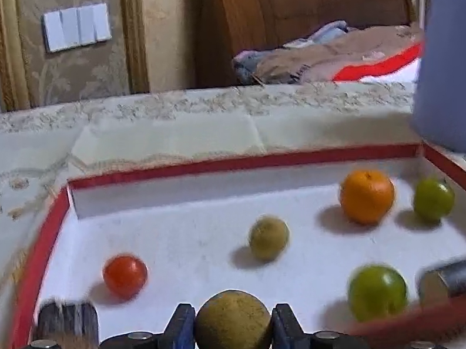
Determine the distance from the red cherry tomato seen at 124,273 to the red-rimmed tray seen at 183,217. I need it in cm.

9.3

What is the depth value of the red cherry tomato seen at 124,273? I need it in cm.

25.3

Grasp planning: width of the red cherry tomato seen at 124,273? I need it in cm.

2.6

